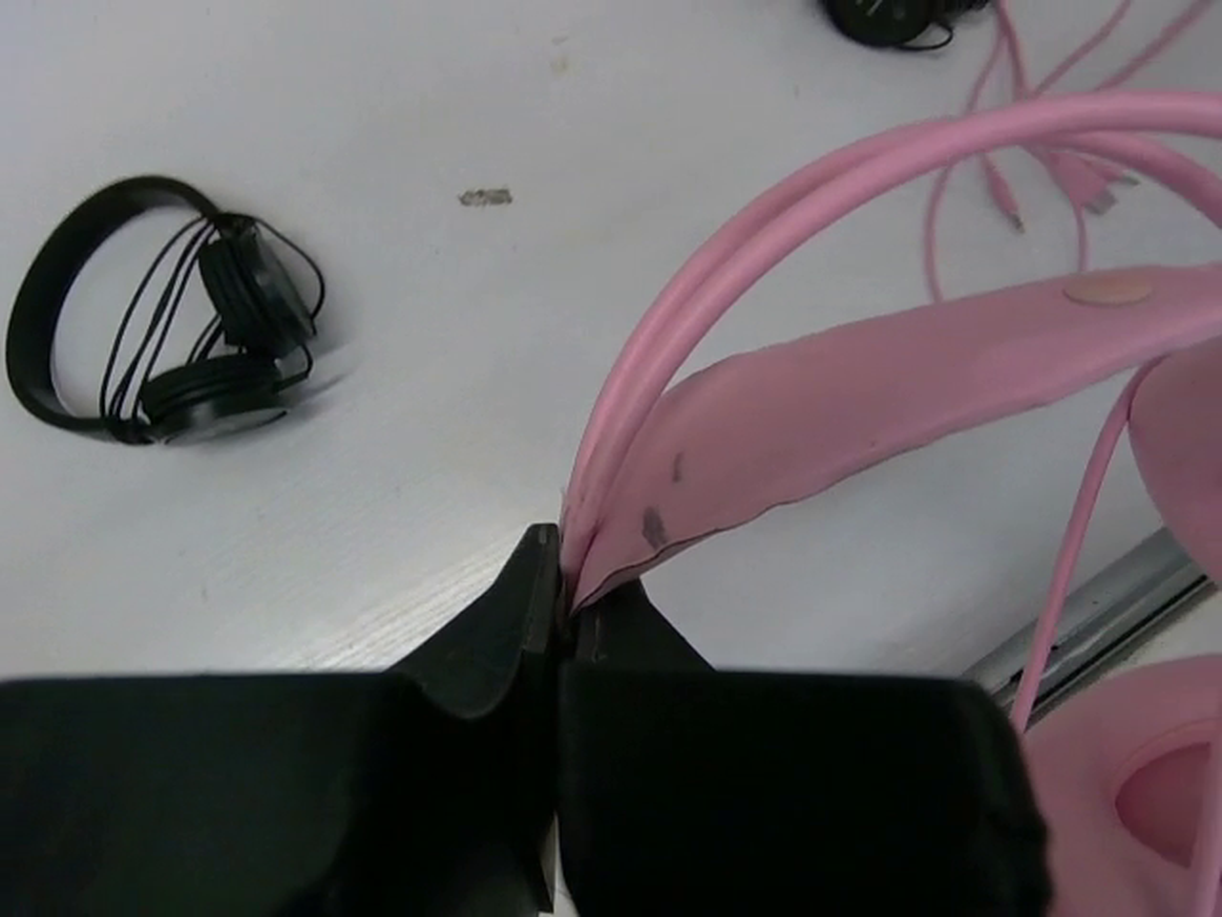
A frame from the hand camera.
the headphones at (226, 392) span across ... 16.5 centimeters
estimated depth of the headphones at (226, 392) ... 37.0 centimeters
